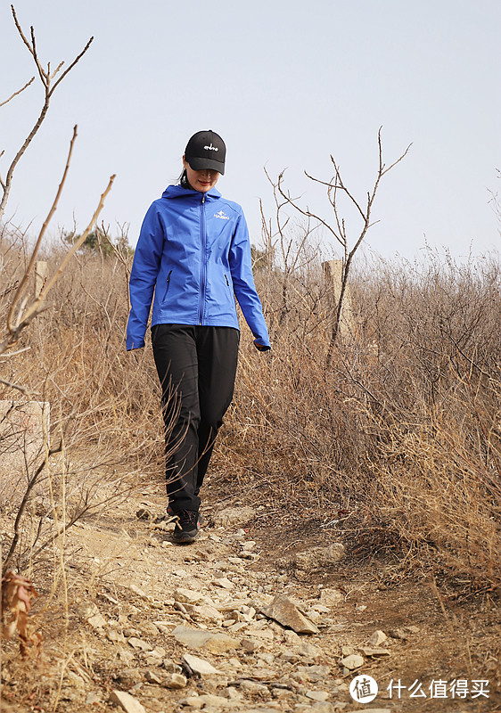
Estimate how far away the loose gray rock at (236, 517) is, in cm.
411.7
